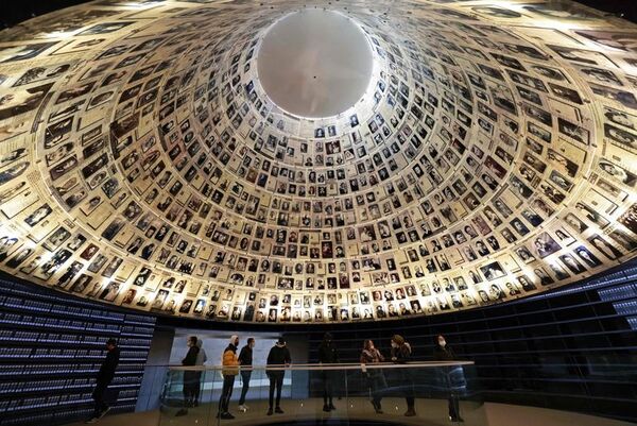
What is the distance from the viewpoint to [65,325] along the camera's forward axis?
1088 cm

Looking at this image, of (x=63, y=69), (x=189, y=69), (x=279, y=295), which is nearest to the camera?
(x=63, y=69)

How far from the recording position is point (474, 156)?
14.0 metres

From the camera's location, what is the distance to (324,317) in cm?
1748

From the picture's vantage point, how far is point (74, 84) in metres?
8.12

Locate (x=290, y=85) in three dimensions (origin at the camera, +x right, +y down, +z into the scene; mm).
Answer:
(-1463, -6625, 16375)

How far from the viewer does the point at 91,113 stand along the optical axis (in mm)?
10133

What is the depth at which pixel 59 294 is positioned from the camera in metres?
10.9

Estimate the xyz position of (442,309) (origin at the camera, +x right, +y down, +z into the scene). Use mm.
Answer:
(5993, 4681, 15258)

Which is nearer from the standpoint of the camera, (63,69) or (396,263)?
(63,69)

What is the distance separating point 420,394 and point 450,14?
8.37 metres

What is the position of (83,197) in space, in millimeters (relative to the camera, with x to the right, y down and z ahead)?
(-8699, -589, 11648)

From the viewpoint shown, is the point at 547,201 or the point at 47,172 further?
the point at 547,201

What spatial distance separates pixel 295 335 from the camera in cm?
1777

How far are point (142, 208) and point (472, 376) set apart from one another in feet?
44.3

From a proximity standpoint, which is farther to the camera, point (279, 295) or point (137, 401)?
point (279, 295)

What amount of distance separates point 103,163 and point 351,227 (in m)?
11.9

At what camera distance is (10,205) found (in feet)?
31.7

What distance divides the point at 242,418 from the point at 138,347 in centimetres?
906

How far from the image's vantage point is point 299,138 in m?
17.4

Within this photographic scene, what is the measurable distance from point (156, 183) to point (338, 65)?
10.4m

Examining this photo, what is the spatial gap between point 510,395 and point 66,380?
16.0 metres

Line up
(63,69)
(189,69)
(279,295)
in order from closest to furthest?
1. (63,69)
2. (189,69)
3. (279,295)
